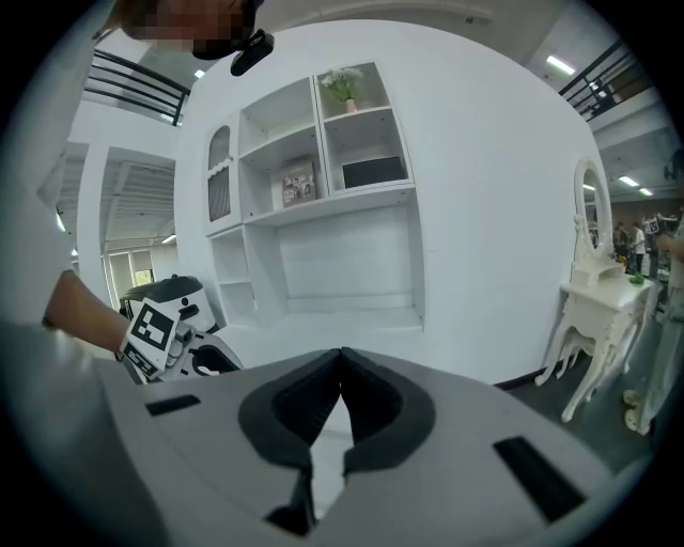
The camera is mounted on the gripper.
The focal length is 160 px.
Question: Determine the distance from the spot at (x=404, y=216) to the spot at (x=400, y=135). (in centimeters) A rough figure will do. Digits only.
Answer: 35

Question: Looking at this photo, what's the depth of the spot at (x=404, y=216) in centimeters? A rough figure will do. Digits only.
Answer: 69

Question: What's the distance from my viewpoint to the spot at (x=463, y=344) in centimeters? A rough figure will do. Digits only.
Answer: 74

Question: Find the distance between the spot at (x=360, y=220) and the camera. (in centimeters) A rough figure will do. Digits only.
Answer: 74

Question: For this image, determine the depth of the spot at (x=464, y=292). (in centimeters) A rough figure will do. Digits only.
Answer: 69

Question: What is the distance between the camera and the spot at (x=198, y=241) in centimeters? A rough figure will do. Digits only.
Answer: 104

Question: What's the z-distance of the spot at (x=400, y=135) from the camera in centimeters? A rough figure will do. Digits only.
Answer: 42

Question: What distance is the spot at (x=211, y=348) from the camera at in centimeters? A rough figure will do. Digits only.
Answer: 21

